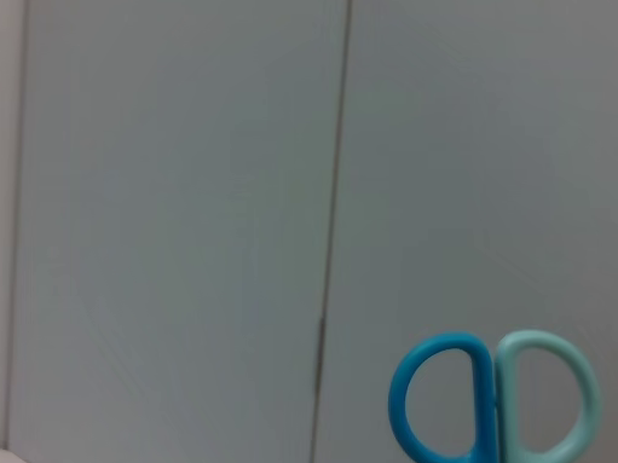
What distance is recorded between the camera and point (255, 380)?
0.496 m

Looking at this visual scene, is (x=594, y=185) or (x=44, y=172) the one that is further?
(x=44, y=172)

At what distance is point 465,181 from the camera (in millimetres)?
383

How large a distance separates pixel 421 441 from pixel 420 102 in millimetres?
187

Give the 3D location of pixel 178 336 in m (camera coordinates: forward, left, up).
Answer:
(0.555, 0.098, -0.079)

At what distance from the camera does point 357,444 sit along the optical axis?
0.435 metres

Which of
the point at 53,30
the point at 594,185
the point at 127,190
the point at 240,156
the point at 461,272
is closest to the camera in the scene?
the point at 594,185

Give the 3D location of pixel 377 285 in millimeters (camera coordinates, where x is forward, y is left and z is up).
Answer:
(423, -40, -32)

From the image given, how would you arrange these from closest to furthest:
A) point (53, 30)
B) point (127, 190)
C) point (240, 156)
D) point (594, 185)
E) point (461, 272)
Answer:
point (594, 185)
point (461, 272)
point (240, 156)
point (127, 190)
point (53, 30)

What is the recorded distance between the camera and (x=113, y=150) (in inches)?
24.21

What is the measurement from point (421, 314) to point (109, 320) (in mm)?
319

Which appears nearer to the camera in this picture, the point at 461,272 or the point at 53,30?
the point at 461,272

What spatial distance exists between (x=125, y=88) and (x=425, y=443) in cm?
37.4

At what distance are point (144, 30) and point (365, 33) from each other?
229 mm

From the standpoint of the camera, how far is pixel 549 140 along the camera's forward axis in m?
0.351

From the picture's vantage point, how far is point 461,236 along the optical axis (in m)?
0.384

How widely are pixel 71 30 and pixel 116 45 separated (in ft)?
0.259

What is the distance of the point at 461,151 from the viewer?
384mm

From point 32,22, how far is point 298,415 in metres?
0.481

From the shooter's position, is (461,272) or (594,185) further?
(461,272)

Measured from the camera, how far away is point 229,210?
0.513 meters

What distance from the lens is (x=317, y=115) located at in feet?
1.492

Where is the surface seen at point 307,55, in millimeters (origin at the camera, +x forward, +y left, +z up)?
(459, 1, 111)
